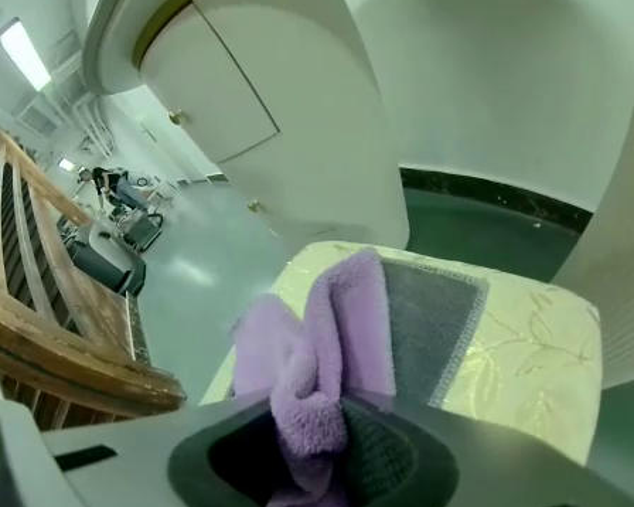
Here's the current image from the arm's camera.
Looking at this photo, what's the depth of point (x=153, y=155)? It's about 265.9 cm away.
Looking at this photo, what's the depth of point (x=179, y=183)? It's about 323.8 cm away.
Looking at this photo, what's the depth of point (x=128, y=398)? It's about 46.5 cm away.
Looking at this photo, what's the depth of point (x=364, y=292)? It's about 11.8 cm away.
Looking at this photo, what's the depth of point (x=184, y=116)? It's about 29.5 cm away.
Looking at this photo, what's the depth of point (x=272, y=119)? It's about 29.4 cm away.
